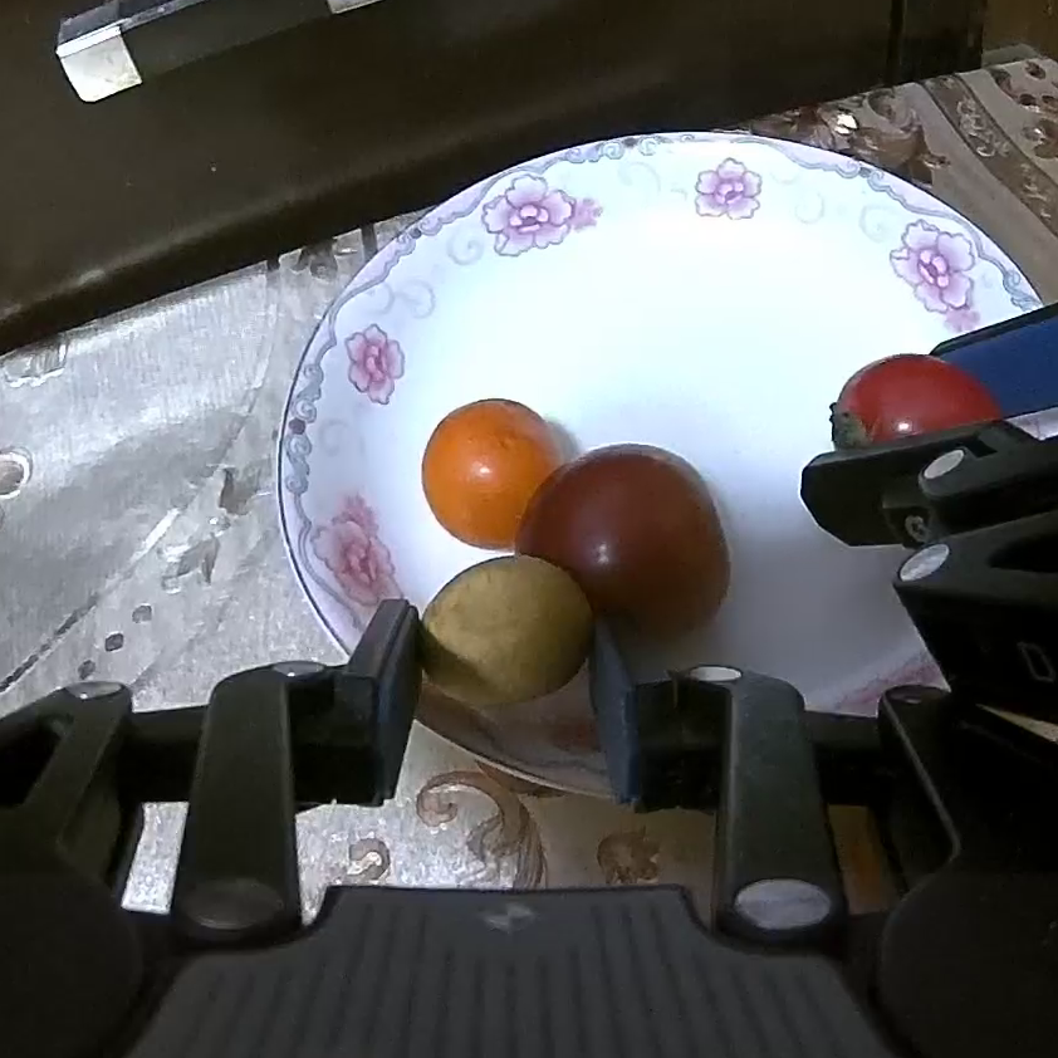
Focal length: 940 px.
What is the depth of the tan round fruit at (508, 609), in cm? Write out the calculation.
Real size: about 2.4 cm
Edges: (508, 556), (508, 705)
Apparent size = 705 - 556 = 149 px
Depth = focal length * real size / apparent size = 940 * 2.4 / 149 = 15.1 cm
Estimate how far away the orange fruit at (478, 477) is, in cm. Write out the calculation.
Real size: about 3.1 cm
Edges: (446, 530), (524, 406)
Apparent size = sqrt((524 - 446)^2 + (530 - 406)^2) = 146 px
Depth = focal length * real size / apparent size = 940 * 3.1 / 146 = 20.0 cm
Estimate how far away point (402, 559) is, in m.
0.201
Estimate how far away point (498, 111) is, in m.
0.280
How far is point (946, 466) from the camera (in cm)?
12.5
